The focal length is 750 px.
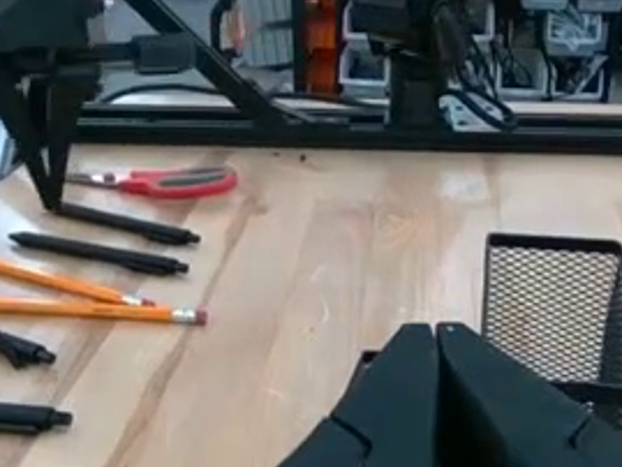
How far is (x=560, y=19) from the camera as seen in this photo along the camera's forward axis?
83.97 inches

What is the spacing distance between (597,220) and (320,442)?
20.97 inches

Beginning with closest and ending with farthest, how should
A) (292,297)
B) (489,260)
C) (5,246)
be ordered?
(489,260) < (292,297) < (5,246)

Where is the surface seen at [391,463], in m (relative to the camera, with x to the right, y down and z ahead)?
(0.007, 0.020, 0.064)

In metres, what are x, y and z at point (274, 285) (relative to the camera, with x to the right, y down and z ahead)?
(-0.022, 0.033, 0.471)

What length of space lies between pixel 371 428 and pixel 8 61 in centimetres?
39.6

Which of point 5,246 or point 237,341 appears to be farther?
point 5,246

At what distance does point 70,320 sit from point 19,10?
0.173 metres

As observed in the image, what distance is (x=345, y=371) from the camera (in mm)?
388

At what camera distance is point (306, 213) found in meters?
0.573

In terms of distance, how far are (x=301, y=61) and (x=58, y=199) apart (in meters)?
2.243

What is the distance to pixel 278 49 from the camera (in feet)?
9.026

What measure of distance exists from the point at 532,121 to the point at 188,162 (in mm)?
339

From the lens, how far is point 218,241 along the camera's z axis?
1.747 feet

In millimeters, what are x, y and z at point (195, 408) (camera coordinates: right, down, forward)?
(-55, 84, 364)

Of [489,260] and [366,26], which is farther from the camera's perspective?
[366,26]

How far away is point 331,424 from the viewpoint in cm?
7.3

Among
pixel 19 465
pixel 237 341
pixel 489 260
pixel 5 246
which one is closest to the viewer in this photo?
pixel 489 260

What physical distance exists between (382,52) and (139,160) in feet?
0.804

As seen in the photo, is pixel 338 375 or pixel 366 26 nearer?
pixel 338 375

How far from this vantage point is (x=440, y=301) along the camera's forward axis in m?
0.449

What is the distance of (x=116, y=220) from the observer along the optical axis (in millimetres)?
553

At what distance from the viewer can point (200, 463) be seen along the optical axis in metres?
0.329
